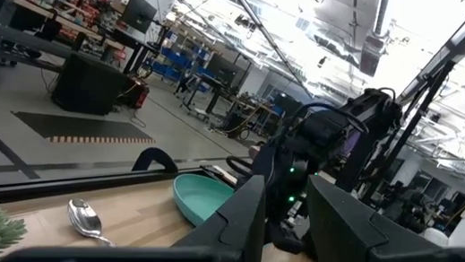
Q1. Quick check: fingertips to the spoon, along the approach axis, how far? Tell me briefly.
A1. Approx. 23.9cm.

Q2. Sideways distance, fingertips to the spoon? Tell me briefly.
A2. It comes to 25.6cm to the left.

